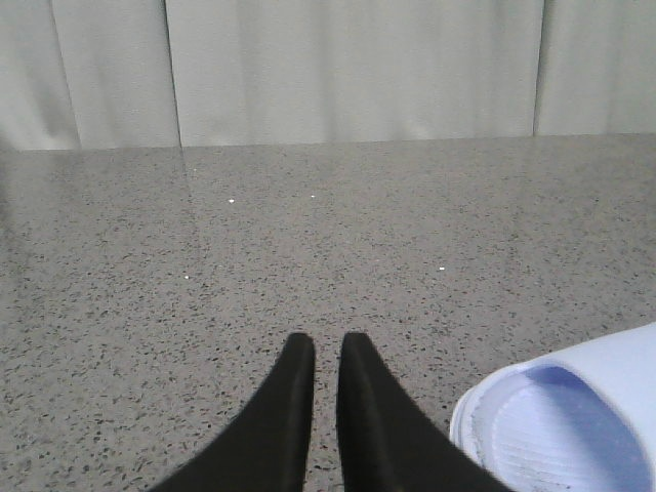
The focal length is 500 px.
how much to nudge the hand left or right for the slipper located at (x=574, y=420)
Use inches. No need to be exact. Digits only. Use signs: + is right.
4

